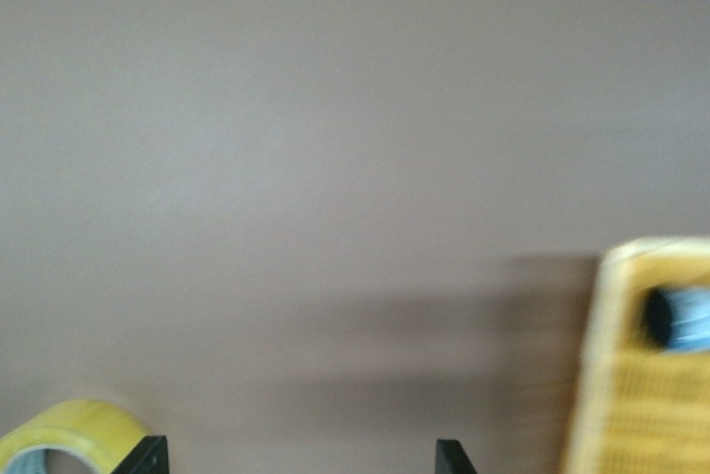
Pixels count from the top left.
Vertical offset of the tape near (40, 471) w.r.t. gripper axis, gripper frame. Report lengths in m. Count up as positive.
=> -0.113
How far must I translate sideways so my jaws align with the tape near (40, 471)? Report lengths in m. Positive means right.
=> -0.226
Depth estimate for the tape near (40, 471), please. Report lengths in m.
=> 0.363
